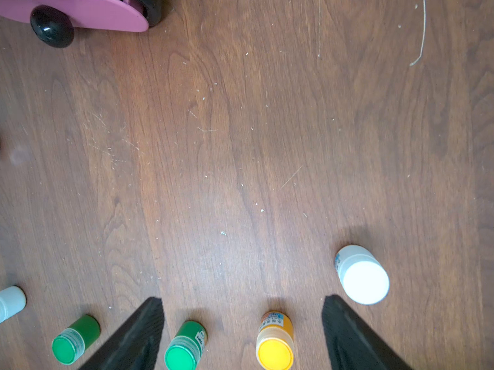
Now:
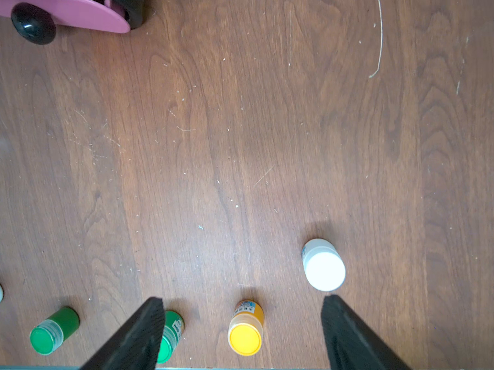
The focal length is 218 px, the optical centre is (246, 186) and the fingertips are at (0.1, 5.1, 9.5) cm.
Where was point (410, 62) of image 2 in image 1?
[459, 45]
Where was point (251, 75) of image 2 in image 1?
[276, 69]
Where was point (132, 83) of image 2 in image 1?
[150, 84]
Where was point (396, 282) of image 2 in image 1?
[445, 294]
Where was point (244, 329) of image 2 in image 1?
[274, 344]
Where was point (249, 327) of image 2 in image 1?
[280, 342]
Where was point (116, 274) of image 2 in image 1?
[136, 282]
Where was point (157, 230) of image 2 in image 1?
[178, 236]
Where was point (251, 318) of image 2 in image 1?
[281, 332]
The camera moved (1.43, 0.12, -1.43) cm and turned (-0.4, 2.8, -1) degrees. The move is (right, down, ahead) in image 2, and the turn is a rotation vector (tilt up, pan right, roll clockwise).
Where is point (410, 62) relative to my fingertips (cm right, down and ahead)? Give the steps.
Same point in image 1: (459, 45)
Lens distortion: small
Corrected for the turn = (459, 45) rotated by (0.4, -2.8, 1) degrees = (442, 53)
Shift in x = 442 − 410 = 32 px
Pixels from centre = 442 − 246 = 196 px
Depth = (focal length × move right − pixels from centre × move ahead) / shift = (218 × 1.43 − 196 × (-1.43)) / 32 = (311.74 − (-280.28)) / 32 = 592.02 / 32 = 18.5 cm
Right of the camera ≈ 14.0 cm
Down from the camera ≈ -9.9 cm
Offset = (right, down, depth) − fingertips = (14.0, -9.9, 18.5) − (0.1, 5.1, 9.5) = (13.9, -15.0, 9.0) cm
Between the fingers? no
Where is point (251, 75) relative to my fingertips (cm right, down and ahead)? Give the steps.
Same point in image 1: (276, 69)
Lens distortion: small
Corrected for the turn = (276, 69) rotated by (0.4, -2.8, 1) degrees = (267, 68)
Shift in x = 267 − 251 = 16 px
Pixels from centre = 267 − 246 = 21 px
Depth = (focal length × move right − pixels from centre × move ahead) / shift = (218 × 1.43 − 21 × (-1.43)) / 16 = (311.74 − (-30.03)) / 16 = 341.77 / 16 = 21.4 cm
Right of the camera ≈ 0.5 cm
Down from the camera ≈ -10.2 cm
Offset = (right, down, depth) − fingertips = (0.5, -10.2, 21.4) − (0.1, 5.1, 9.5) = (0.4, -15.3, 11.9) cm
Between the fingers? no
